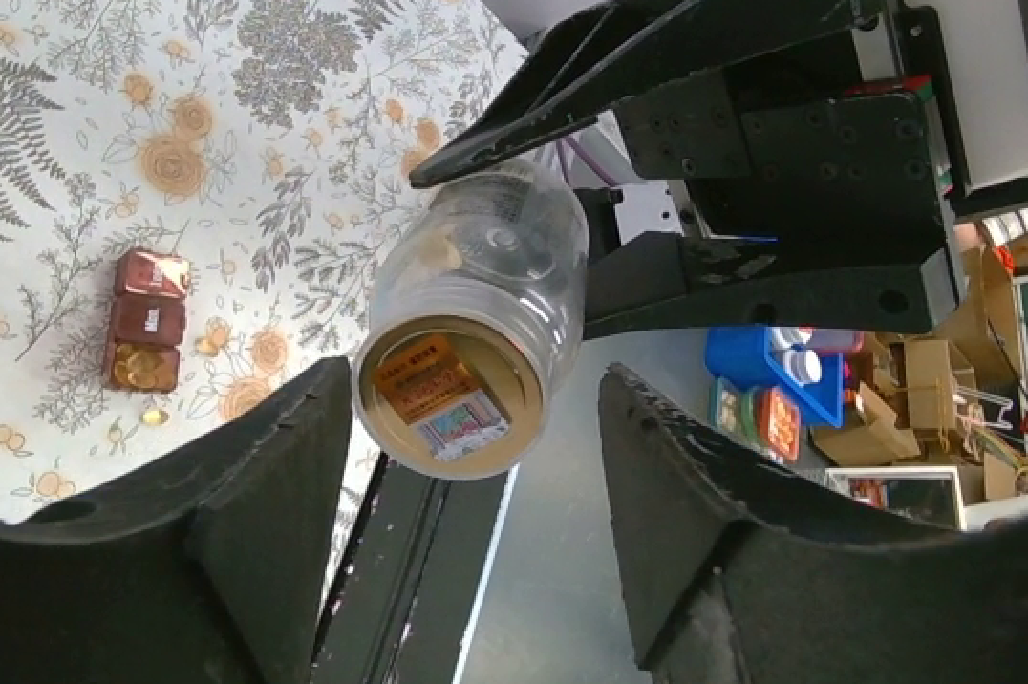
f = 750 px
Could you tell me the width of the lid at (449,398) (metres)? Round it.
approximately 0.04 m
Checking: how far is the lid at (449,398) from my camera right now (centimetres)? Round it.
approximately 15 cm
